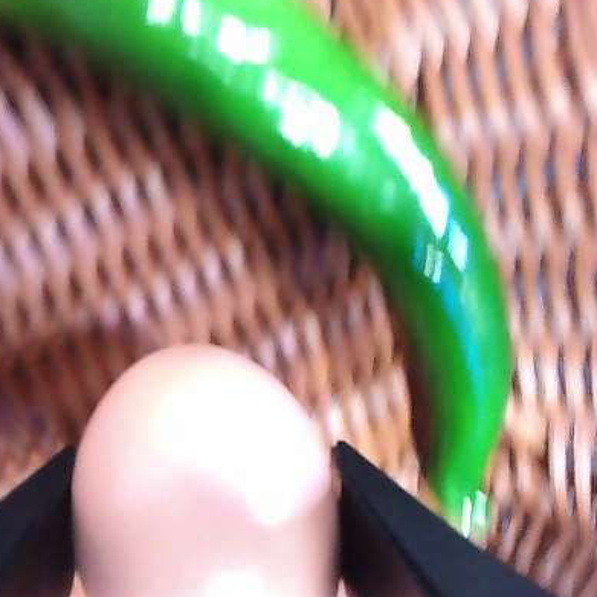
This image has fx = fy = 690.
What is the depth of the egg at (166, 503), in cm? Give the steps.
True span ≈ 3.7 cm
Endpoints: (74, 503), (335, 503)
Apparent span = 335 - 74 = 261 px
Distance = focal length × true span / apparent span = 690 × 3.7 / 261 = 9.8 cm
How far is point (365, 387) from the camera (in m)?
0.144
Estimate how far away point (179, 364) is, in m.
0.102
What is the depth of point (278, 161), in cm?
10.9
